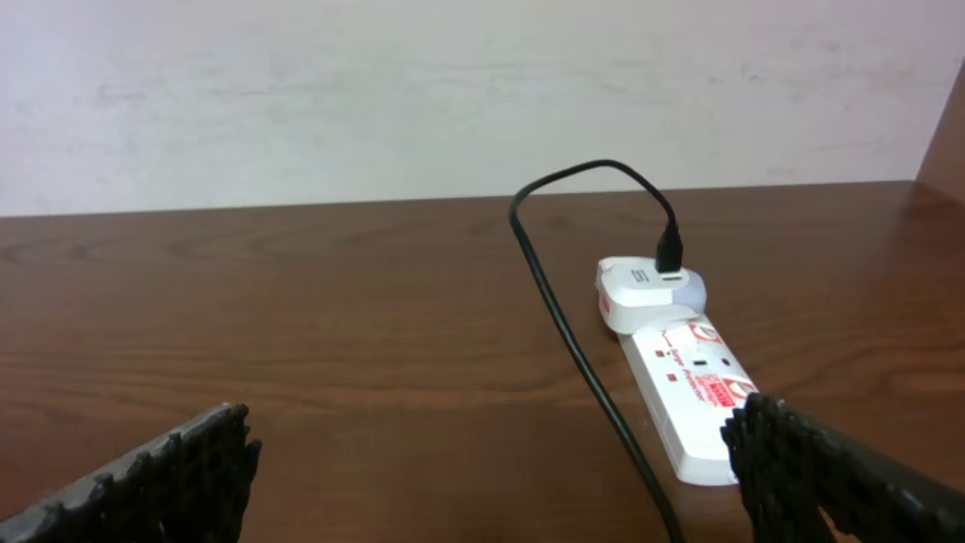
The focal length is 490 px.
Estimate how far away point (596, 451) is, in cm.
28.2
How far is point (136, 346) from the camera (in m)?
0.388
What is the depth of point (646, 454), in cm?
27.9
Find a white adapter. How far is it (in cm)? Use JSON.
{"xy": [695, 383], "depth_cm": 29.3}
